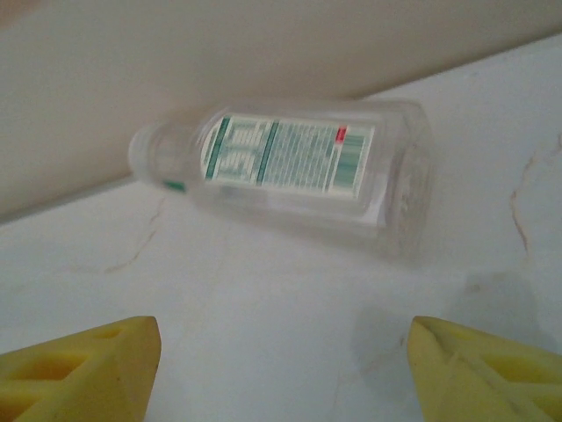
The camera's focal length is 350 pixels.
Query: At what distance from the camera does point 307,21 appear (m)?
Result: 0.151 metres
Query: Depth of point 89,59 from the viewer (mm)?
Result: 170 millimetres
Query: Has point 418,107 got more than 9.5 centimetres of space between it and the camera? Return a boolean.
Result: true
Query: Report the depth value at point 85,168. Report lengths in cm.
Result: 29.0 centimetres
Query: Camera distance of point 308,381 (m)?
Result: 0.168 metres
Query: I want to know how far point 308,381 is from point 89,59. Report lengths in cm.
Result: 19.3 centimetres
